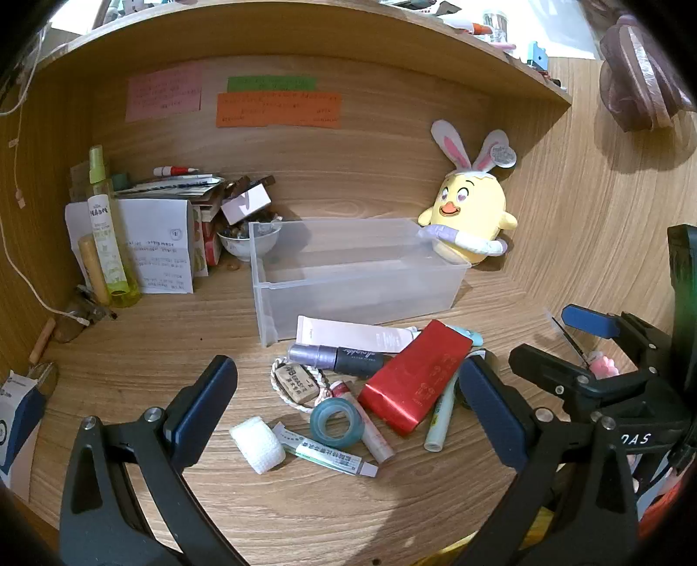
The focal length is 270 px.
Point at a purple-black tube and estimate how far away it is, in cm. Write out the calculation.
Pixel: (336, 359)
Edges: (339, 374), (342, 347)
Size in the image = sqrt((342 - 339)**2 + (374 - 347)**2) = 27 px
Actual size ~ 2.4 cm
Distance from the camera = focal length * actual size / size in the image = 270 * 2.4 / 27 = 24.0 cm
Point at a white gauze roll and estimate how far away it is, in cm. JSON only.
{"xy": [258, 444], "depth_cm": 14.3}
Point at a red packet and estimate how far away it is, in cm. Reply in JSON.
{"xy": [414, 377], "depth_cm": 21.4}
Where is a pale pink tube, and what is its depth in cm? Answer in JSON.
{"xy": [353, 335], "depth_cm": 26.2}
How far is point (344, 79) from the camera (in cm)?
35.5
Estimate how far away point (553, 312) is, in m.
0.36
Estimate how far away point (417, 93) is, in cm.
39.3
